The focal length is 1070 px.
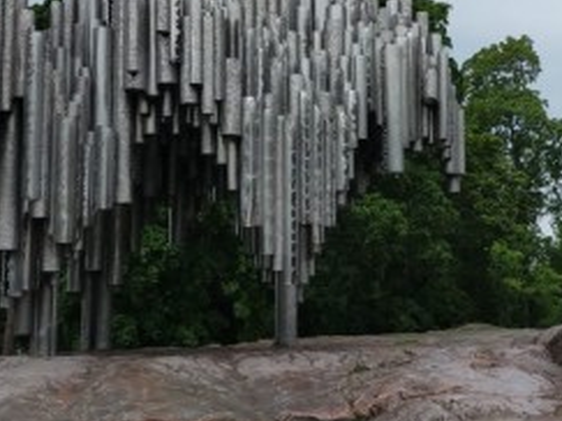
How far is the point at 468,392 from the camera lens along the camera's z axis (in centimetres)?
1346

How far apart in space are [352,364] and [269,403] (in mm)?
1744

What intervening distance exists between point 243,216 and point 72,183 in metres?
2.38

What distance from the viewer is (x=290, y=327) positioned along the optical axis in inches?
678

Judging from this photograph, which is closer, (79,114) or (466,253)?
(79,114)

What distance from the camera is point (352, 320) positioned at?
95.1ft

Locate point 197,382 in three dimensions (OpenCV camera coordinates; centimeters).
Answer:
(-105, 222, 1427)

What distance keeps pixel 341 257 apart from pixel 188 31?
13.3 m

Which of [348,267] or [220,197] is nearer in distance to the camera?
[220,197]

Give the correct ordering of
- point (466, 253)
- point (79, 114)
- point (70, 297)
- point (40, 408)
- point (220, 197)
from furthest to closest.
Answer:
point (466, 253)
point (70, 297)
point (220, 197)
point (79, 114)
point (40, 408)

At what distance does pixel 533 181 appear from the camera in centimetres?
4079

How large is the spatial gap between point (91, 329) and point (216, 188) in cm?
315

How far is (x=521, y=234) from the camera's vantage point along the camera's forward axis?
32334 millimetres

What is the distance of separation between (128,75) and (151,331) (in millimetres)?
12668

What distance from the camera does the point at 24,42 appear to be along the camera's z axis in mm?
15613

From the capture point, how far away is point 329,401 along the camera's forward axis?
13.9 metres

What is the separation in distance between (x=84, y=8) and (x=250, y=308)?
1286 centimetres

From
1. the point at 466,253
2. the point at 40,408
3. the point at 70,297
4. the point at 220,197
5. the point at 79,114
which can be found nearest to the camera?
the point at 40,408

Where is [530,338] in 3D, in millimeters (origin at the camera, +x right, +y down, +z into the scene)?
(3996, 2072, 16990)

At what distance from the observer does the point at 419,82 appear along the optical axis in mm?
17510

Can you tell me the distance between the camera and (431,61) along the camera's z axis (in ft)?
57.2

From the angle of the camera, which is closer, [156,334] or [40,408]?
[40,408]

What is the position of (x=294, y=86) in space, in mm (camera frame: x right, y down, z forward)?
(207, -1818, 15838)
